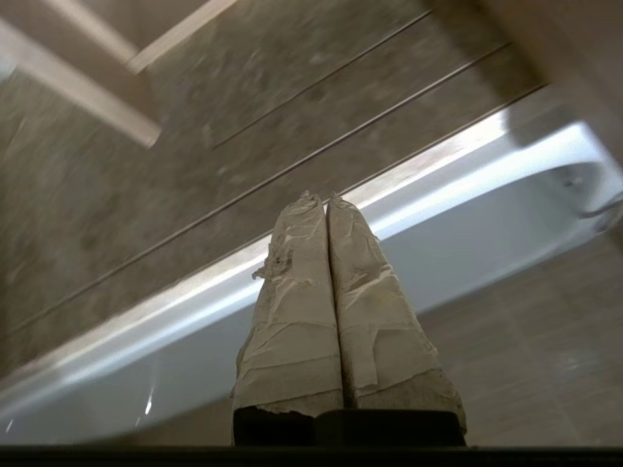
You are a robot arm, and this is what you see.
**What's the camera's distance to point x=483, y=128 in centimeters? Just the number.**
40.7

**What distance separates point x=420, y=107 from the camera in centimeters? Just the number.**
43.4

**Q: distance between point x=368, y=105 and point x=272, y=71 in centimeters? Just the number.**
14.3

